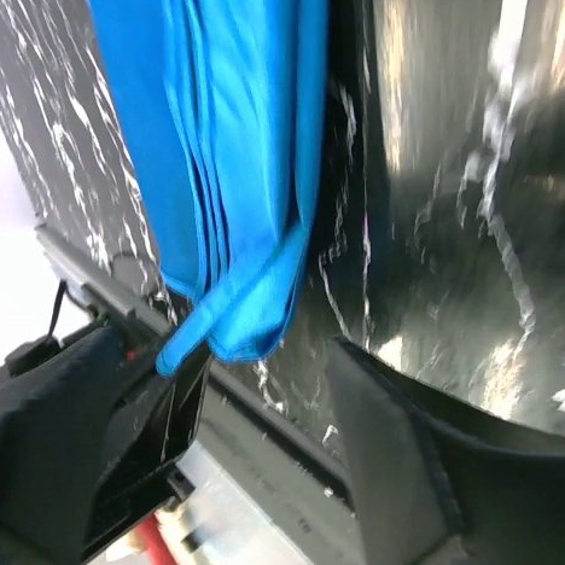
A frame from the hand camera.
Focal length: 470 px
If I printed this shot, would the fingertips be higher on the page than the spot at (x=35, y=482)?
Yes
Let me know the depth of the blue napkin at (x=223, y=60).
183 mm
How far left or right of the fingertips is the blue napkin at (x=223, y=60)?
Right 3 mm
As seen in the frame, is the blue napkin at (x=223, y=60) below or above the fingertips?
Above
